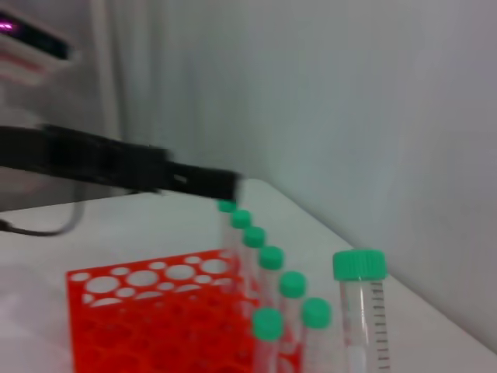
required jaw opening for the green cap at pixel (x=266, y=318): 2 centimeters.
